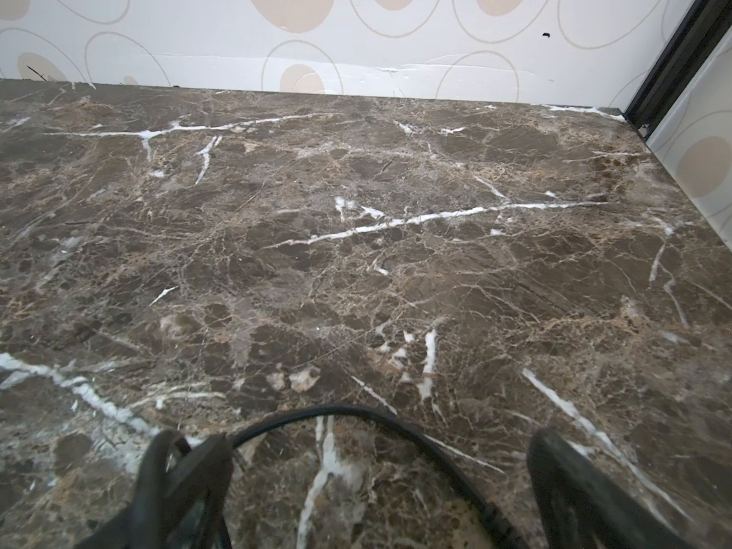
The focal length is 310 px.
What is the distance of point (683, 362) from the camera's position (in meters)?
0.170

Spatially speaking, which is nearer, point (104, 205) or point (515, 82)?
point (104, 205)

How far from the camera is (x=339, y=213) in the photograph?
24.6cm

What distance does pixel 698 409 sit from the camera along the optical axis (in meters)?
0.156

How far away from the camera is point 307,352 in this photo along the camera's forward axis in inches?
7.11

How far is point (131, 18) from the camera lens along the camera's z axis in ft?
1.197

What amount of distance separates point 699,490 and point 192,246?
31.6 cm

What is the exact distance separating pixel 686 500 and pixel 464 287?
0.139 metres

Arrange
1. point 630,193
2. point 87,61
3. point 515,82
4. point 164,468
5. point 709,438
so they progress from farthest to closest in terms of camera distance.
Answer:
1. point 87,61
2. point 515,82
3. point 630,193
4. point 709,438
5. point 164,468

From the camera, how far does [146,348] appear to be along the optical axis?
0.185m

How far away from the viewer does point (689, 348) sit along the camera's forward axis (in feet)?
0.574

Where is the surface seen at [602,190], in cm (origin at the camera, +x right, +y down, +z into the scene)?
(20.7, -6.9, 25.7)

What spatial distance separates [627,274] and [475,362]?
0.134 m

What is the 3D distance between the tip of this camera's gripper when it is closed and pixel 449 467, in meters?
0.072

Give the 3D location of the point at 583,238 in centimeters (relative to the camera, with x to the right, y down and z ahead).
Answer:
(16.6, -2.6, 22.5)

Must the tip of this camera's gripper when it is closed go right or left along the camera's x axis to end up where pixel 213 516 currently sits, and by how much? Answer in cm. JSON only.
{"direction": "left", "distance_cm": 4.8}

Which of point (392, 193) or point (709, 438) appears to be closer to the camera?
point (709, 438)

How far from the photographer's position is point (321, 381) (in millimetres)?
171

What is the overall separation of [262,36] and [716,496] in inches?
20.09

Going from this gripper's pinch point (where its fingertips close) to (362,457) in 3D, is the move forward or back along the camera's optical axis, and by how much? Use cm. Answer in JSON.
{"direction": "forward", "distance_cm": 5.5}

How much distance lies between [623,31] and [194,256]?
1.562ft

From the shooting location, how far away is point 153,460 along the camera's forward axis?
3.13 inches

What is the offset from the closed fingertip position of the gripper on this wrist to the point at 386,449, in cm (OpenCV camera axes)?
(0.6, 3.0, 5.7)

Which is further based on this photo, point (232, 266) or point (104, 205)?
point (104, 205)

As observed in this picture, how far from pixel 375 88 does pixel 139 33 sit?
283 mm

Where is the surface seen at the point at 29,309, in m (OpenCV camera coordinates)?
(-0.207, 0.020, 0.202)

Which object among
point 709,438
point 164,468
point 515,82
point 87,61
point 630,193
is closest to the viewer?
point 164,468
